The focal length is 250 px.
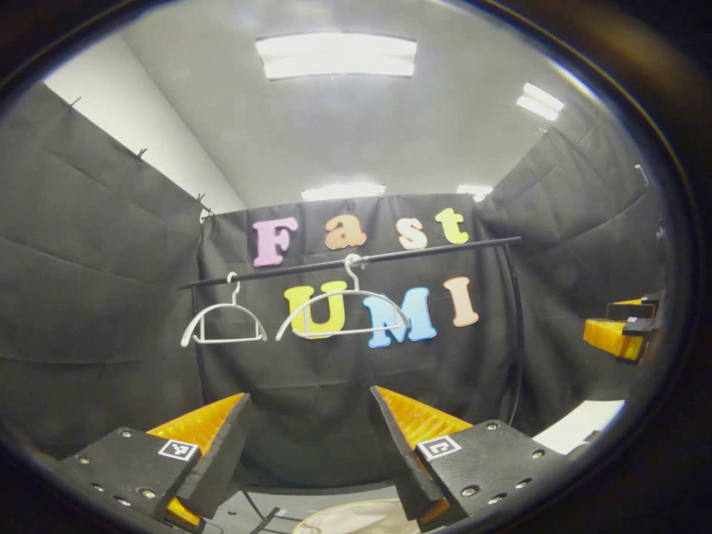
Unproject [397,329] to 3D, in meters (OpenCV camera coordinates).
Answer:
(0.211, 0.338, 1.133)

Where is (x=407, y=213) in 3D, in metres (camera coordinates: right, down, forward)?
(0.335, -0.378, 1.480)

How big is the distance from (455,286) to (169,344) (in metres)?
1.48

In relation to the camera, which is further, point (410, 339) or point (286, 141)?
point (286, 141)

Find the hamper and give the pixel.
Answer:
[353, 523]

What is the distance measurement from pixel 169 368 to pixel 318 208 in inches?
52.39

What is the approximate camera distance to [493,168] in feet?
8.06

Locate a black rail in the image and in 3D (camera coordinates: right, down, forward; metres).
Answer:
[297,269], at (-0.147, 0.008, 0.601)

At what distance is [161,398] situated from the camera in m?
0.62

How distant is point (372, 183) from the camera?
9.758 ft

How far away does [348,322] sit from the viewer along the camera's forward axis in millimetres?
1145

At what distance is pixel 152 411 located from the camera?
0.53m

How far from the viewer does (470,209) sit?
1.53 meters

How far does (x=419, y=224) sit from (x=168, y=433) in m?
1.51

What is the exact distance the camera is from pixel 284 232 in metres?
1.39

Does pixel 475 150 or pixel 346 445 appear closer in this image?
pixel 346 445

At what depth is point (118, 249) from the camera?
63.4 centimetres

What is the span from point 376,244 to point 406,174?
1.91m

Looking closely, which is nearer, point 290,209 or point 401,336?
point 401,336
